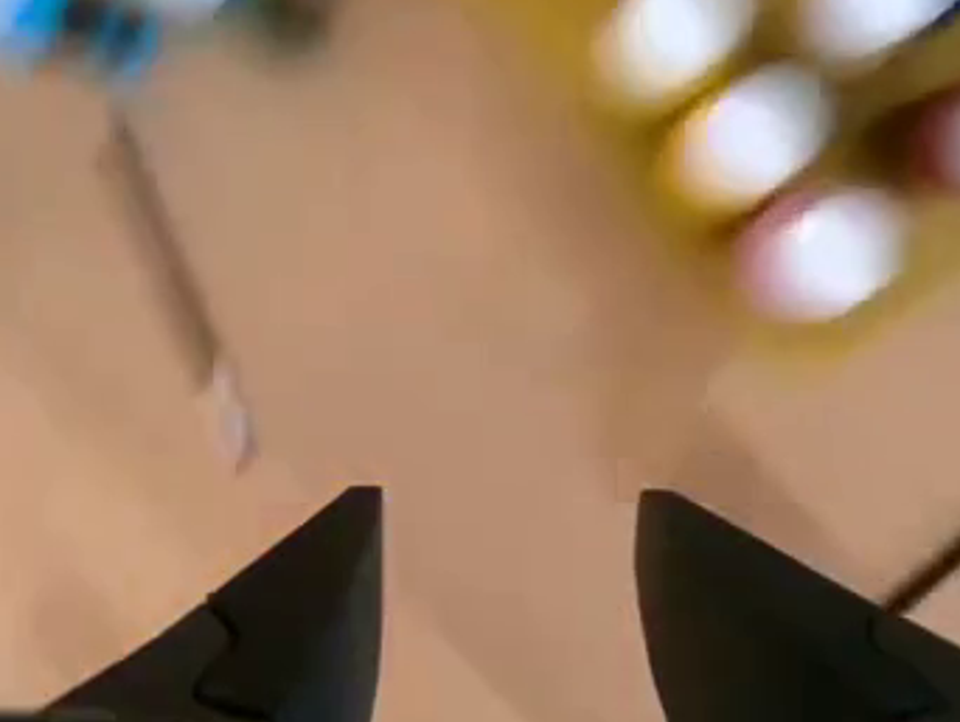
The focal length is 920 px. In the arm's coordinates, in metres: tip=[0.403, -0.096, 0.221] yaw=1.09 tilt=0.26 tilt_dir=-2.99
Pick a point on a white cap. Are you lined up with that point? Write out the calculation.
White cap: at (677, 26)
Spot straight below the gripper: (562, 334)
Gap right in the image ≈ 0.028 m
Gap up in the image ≈ 0.085 m
Image right, in the arm's axes = (cos(yaw), sin(yaw)) = (cos(1.09), sin(1.09)) = (0.462, 0.887)
Image up, in the arm's axes = (-sin(yaw), cos(yaw)) = (-0.887, 0.462)
Move = gap right × image right + gap up × image up = 0.028 × (0.462, 0.887) + 0.085 × (-0.887, 0.462) = (-0.062, 0.064) m
Target = tip + move = (0.403, -0.096) + (-0.062, 0.064) = (0.341, -0.032) m
Length of the move = √((-0.062)² + 0.064²) = 0.089 m
Lined up (within 0.02 m)? 0.089 ≥ 0.02, so no
